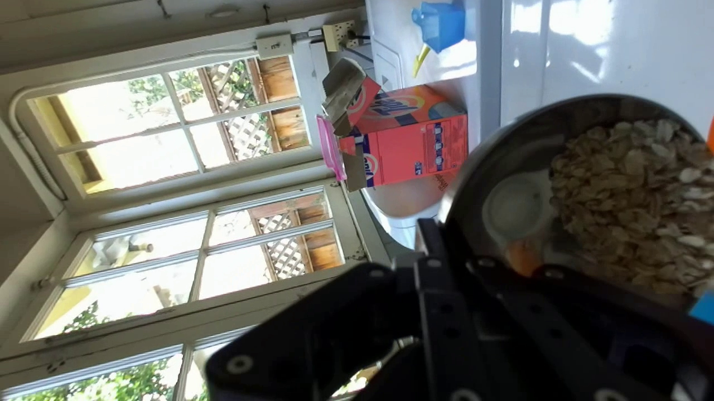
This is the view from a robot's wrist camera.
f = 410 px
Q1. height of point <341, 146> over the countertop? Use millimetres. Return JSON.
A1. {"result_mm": 216}

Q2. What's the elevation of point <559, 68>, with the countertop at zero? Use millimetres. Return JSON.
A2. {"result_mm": 0}

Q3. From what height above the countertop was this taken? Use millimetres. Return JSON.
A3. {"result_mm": 268}

